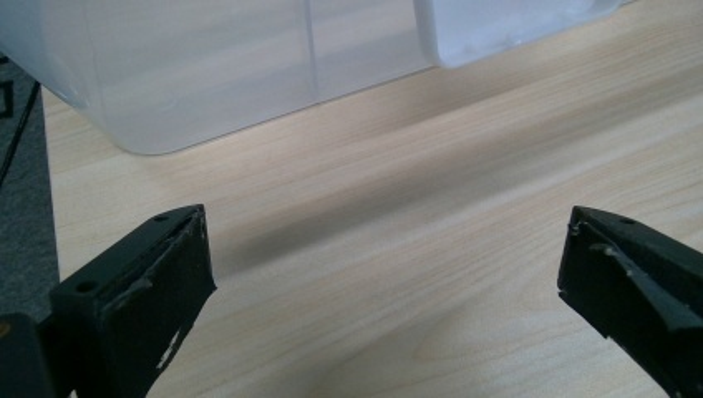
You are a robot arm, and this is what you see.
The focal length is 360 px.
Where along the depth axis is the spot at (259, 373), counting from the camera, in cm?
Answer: Roughly 12.5 cm
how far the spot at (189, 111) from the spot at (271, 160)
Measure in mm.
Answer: Roughly 39 mm
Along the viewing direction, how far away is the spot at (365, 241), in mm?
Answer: Roughly 143 mm
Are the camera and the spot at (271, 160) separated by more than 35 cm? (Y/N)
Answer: N
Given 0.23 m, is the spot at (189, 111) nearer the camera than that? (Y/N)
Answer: Y
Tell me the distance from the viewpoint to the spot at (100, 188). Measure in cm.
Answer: Roughly 15.0 cm
